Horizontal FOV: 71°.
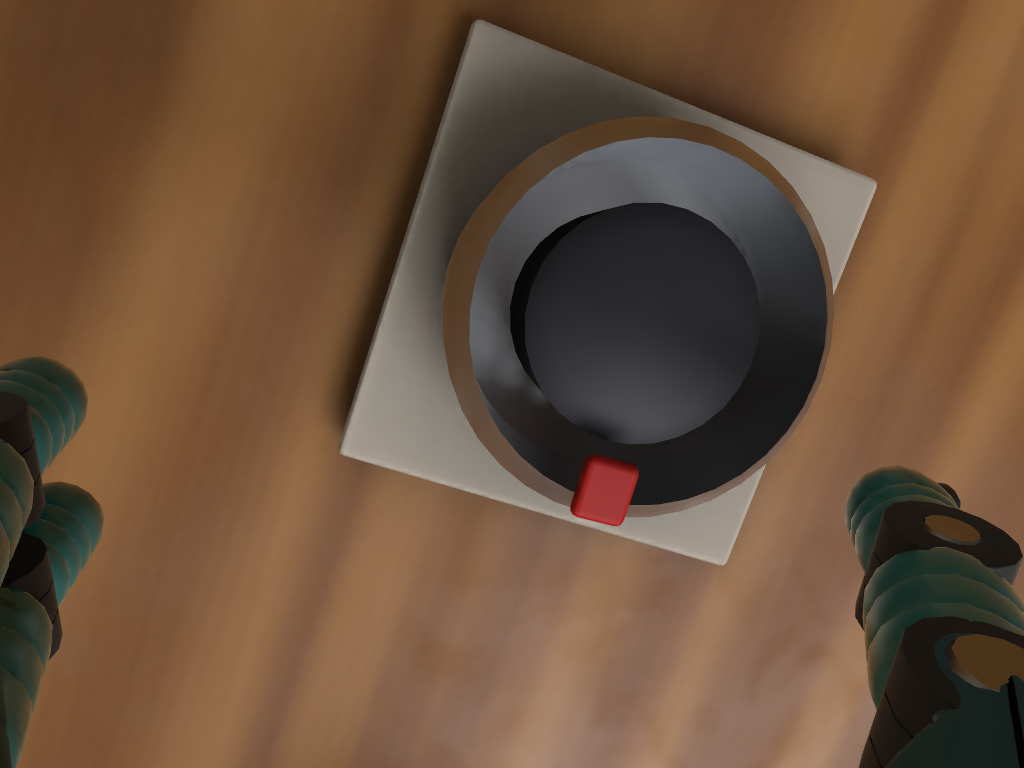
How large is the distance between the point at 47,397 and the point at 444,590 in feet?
0.40

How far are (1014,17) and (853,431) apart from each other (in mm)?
120

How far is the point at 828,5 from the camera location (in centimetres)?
18.7

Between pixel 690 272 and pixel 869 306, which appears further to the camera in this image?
pixel 869 306

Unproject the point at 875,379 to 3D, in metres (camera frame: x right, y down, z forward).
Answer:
(0.105, -0.001, 0.207)

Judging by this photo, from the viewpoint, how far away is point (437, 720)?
0.21 metres

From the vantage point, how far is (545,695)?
8.36 inches

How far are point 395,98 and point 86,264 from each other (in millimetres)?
87

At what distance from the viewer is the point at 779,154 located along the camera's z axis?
0.18 metres

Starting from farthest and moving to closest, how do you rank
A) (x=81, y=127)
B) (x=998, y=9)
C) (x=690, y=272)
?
(x=998, y=9)
(x=81, y=127)
(x=690, y=272)

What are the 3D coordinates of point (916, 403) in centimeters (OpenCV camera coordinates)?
(11.9, 0.6, 21.0)

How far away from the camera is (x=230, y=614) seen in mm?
197

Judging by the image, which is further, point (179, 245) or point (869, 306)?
point (869, 306)

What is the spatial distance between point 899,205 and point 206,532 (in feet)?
0.69

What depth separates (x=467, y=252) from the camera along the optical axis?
144 millimetres

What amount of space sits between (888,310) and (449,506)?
137 mm

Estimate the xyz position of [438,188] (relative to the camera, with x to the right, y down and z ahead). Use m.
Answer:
(-0.018, -0.047, 0.170)

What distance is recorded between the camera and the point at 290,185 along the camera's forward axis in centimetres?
18.0

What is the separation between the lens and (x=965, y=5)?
0.627 feet

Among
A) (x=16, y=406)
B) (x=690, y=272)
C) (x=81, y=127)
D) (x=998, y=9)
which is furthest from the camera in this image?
(x=998, y=9)

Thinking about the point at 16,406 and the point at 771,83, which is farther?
the point at 771,83

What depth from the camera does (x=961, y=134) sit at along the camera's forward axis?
7.76 inches

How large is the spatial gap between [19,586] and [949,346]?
0.745ft
